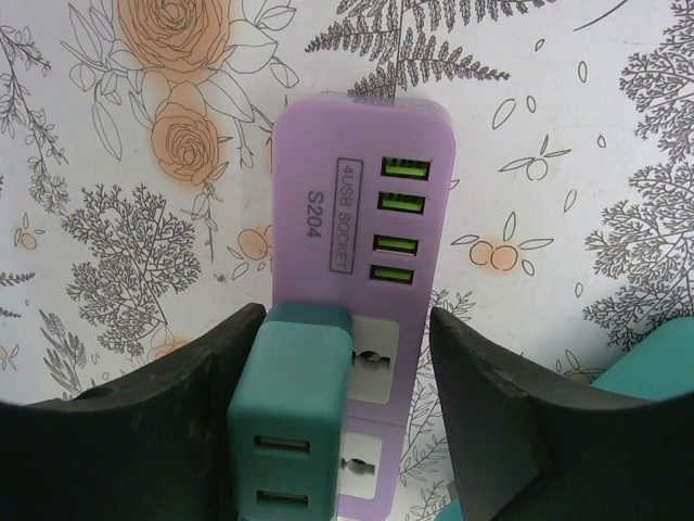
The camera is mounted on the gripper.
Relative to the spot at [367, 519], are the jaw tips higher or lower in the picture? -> Higher.
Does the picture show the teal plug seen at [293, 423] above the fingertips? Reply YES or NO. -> NO.
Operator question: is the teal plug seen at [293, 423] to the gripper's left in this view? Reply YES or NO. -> YES.
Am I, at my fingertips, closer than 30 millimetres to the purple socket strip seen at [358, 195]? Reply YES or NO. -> NO.
